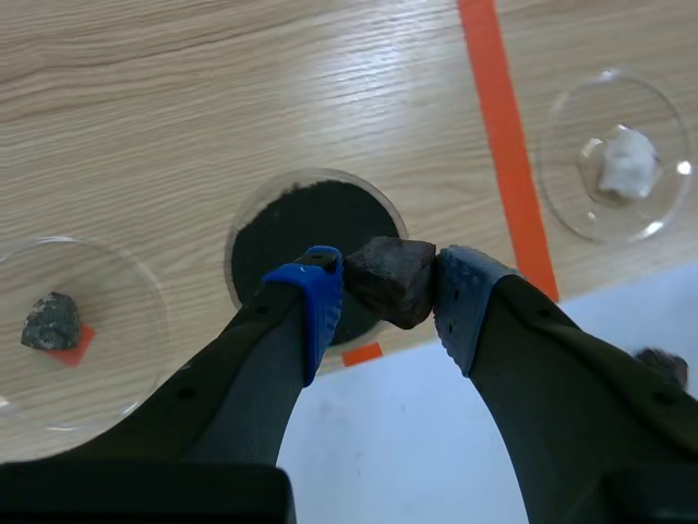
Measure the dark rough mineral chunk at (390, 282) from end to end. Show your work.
Real span ~ 3.0 cm
Edge pixels: (344, 279), (434, 285)
Span in the image = sqrt((434 - 344)**2 + (285 - 279)**2) = 90 px
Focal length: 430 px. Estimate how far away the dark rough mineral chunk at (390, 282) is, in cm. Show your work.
Distance from the camera = focal length * real span / span in the image = 430 * 3.0 / 90 = 14.3 cm
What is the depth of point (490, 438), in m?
0.231
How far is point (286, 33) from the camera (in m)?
0.212
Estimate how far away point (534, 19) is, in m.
0.227
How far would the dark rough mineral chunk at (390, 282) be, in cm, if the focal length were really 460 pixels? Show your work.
Distance from the camera = focal length * real span / span in the image = 460 * 3.0 / 90 = 15.3 cm
